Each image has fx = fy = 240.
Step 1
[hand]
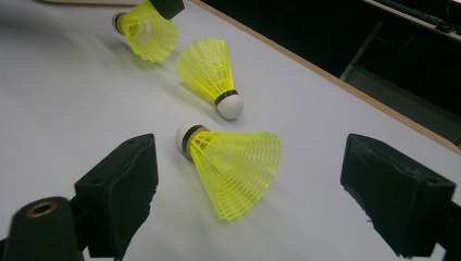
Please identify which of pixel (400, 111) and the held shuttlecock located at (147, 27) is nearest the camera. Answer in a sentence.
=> Checking pixel (400, 111) against the held shuttlecock located at (147, 27), the one with less depth is the held shuttlecock located at (147, 27).
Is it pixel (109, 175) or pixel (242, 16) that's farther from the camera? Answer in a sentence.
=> In terms of distance to the camera, between pixel (109, 175) and pixel (242, 16) the larger belongs to pixel (242, 16).
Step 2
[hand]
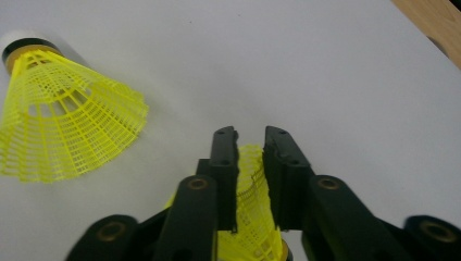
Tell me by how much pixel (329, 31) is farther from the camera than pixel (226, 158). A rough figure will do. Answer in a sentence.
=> Behind pixel (226, 158), at a greater camera distance, sits pixel (329, 31), by 12cm.
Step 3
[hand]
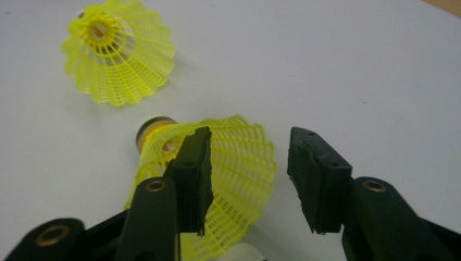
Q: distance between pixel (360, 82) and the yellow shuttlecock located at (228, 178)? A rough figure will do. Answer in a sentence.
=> The actual distance between pixel (360, 82) and the yellow shuttlecock located at (228, 178) is close to 13cm.
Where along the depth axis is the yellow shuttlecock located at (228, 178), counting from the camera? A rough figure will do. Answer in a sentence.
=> From the look of it, the yellow shuttlecock located at (228, 178) is 14cm from the camera.
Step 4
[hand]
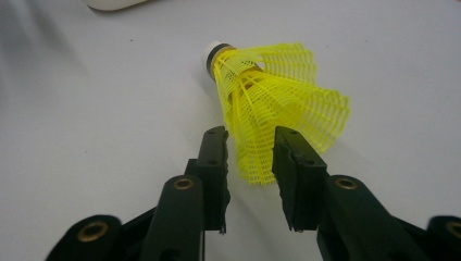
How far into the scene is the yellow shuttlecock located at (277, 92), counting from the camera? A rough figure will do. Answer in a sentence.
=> The distance between the lens and the yellow shuttlecock located at (277, 92) is 12cm.
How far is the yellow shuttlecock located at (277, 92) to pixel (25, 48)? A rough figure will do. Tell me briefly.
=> Straight-line distance, the yellow shuttlecock located at (277, 92) to pixel (25, 48): 23cm.
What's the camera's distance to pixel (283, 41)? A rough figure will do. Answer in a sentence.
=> Pixel (283, 41) is at a depth of 21cm.
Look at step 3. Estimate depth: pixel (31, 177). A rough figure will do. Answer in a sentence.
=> Pixel (31, 177) lies at roughly 14cm from the camera.
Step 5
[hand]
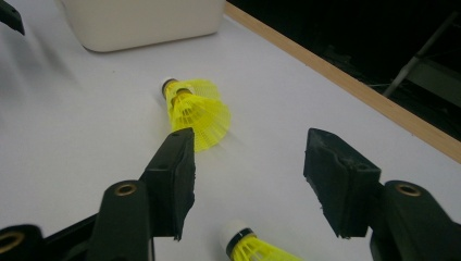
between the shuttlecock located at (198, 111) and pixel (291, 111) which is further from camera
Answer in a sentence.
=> As for the shuttlecock located at (198, 111) and pixel (291, 111), the farther away is pixel (291, 111).
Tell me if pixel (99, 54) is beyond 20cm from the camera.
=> Yes
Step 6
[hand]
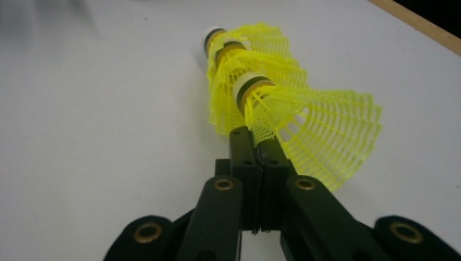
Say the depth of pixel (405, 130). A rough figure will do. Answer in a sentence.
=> The distance from the camera to pixel (405, 130) is 19cm.
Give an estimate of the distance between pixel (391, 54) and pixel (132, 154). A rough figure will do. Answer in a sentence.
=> Pixel (391, 54) and pixel (132, 154) are 28cm apart.
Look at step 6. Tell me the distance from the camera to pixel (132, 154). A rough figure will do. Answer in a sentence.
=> From where the picture was taken, pixel (132, 154) is about 15cm away.
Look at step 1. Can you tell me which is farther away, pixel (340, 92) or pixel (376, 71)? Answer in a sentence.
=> Ranking pixel (340, 92) and pixel (376, 71) by depth, the farther comes out as pixel (376, 71).
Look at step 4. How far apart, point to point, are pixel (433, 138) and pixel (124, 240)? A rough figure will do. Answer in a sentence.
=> Taking depth into account, pixel (433, 138) and pixel (124, 240) are 19cm apart.
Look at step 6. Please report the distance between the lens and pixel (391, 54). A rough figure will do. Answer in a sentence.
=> The range from the camera to pixel (391, 54) is 25cm.
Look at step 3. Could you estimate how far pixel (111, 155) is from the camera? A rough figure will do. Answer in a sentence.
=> Pixel (111, 155) is at a depth of 14cm.
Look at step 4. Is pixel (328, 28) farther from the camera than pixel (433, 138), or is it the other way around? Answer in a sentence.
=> Comparing pixel (328, 28) with pixel (433, 138), the object at greater depth is pixel (328, 28).
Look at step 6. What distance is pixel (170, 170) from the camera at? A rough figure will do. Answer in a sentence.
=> Measured from the camera, pixel (170, 170) is 15cm away.
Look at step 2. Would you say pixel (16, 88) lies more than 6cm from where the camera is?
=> Yes
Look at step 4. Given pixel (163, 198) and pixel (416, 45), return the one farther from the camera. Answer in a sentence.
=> Measured from the camera, the farther of pixel (163, 198) and pixel (416, 45) is pixel (416, 45).
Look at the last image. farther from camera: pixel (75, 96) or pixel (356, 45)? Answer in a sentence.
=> Between pixel (356, 45) and pixel (75, 96), the one that lies farther from the camera is pixel (356, 45).
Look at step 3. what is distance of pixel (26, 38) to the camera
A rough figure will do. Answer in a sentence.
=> The distance between the lens and pixel (26, 38) is 19cm.
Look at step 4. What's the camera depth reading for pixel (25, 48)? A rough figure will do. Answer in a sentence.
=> Pixel (25, 48) lies at roughly 20cm from the camera.
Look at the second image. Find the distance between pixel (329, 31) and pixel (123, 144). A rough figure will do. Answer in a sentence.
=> Going straight from pixel (329, 31) to pixel (123, 144) covers 18cm.
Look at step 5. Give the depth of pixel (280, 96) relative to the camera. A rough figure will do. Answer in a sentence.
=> Pixel (280, 96) lies at roughly 35cm from the camera.
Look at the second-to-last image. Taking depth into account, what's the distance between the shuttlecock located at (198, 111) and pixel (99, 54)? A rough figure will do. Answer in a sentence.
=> The real-world distance between the shuttlecock located at (198, 111) and pixel (99, 54) is approximately 20cm.
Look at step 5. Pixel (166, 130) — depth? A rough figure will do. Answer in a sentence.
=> The distance between the lens and pixel (166, 130) is 27cm.
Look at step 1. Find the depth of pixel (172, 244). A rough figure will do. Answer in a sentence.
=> From the lens, pixel (172, 244) is about 14cm away.
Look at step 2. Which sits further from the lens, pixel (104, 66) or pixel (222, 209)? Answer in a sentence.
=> Of pixel (222, 209) and pixel (104, 66), the one with the larger depth is pixel (104, 66).
